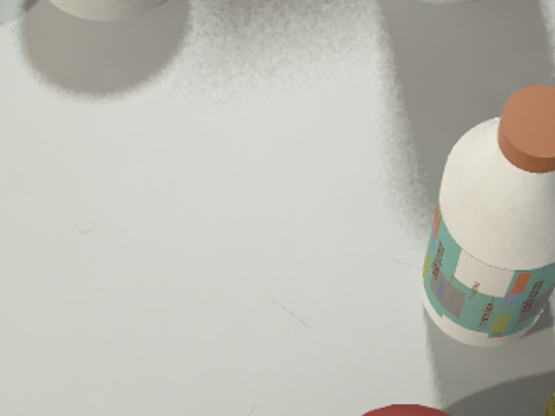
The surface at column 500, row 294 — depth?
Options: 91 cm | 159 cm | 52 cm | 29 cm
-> 52 cm
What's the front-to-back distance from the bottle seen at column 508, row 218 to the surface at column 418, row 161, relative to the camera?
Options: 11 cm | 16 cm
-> 16 cm
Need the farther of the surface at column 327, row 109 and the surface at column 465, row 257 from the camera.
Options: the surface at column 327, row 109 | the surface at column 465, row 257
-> the surface at column 327, row 109
